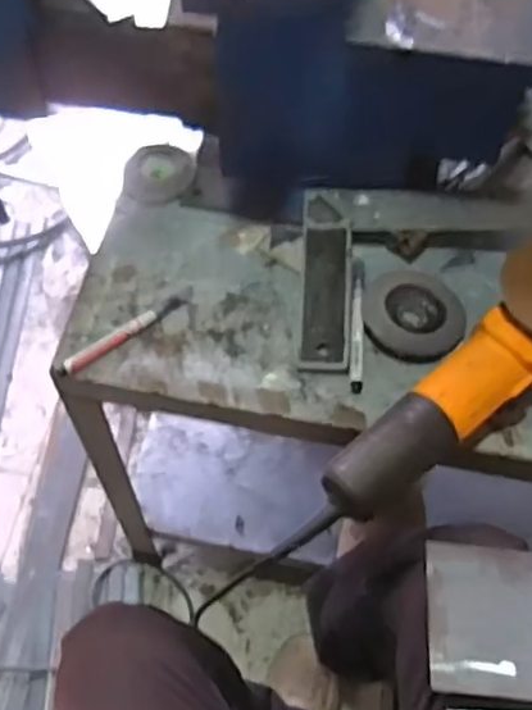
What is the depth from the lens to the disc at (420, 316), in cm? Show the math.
Opposite edges: (362, 316), (466, 316)
Actual size parallel to the image plane ≈ 9.4 cm
Apparent size = 466 − 362 = 104 px
Focal length ≈ 750 px
Depth = focal length × actual size ÷ apparent size = 750 × 9.4 ÷ 104 = 67.8 cm
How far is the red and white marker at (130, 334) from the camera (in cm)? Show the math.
Opposite edges: (60, 373), (188, 294)
Actual size parallel to the image plane ≈ 13.7 cm
Apparent size = √((188 − 60)² + (373 − 294)²) = 150 px
Depth = focal length × actual size ÷ apparent size = 750 × 13.7 ÷ 150 = 68.5 cm
